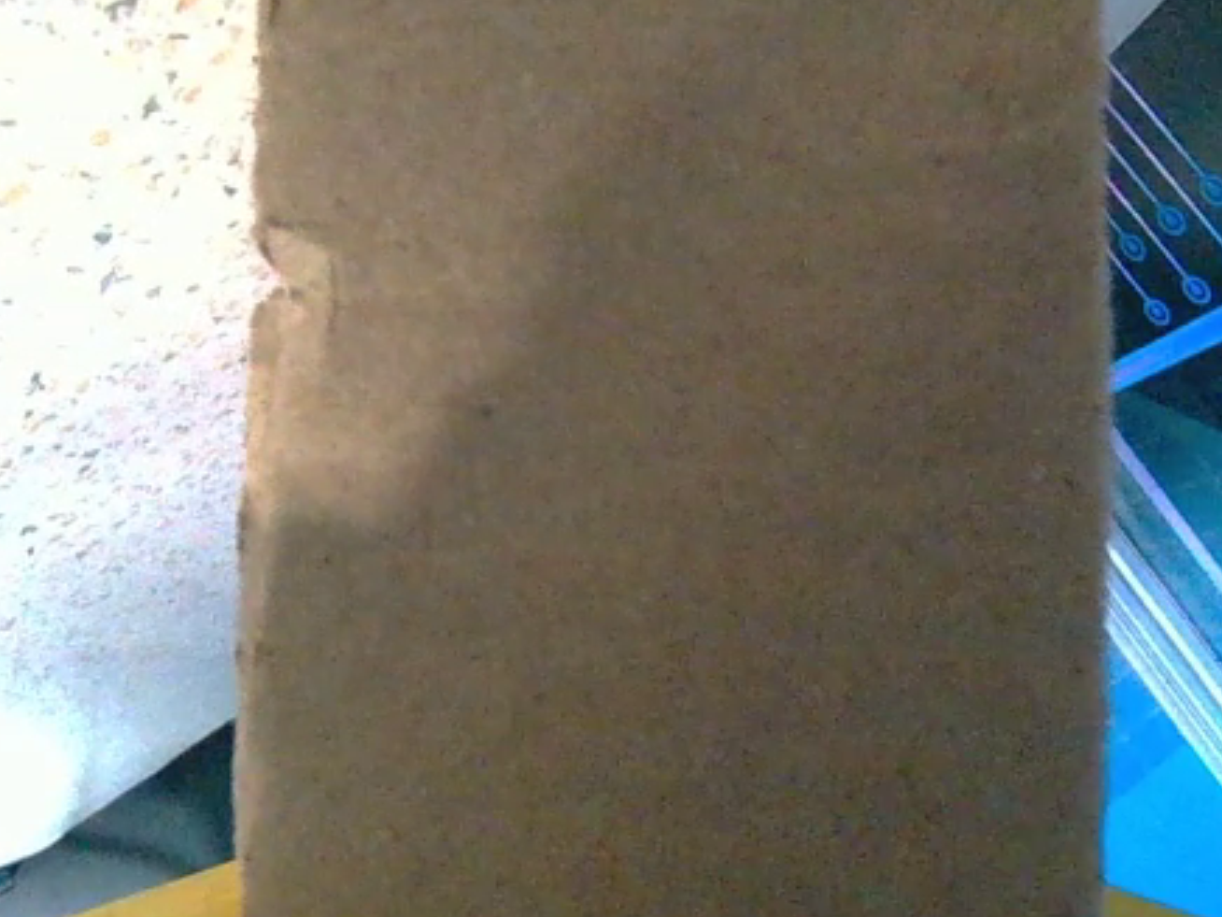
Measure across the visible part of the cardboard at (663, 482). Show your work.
Real span: about 4.0 cm
Edge pixels: (248, 482), (1102, 482)
Span in pixels = 1102 - 248 = 854 px
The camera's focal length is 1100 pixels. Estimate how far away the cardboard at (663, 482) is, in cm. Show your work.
Distance from the camera = focal length * real span / span in pixels = 1100 * 4.0 / 854 = 5.2 cm
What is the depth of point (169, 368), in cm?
18.6
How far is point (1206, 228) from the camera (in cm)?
55.9
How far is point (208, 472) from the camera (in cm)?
24.6
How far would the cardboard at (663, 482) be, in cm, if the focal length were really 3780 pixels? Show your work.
Distance from the camera = focal length * real span / span in pixels = 3780 * 4.0 / 854 = 17.7 cm
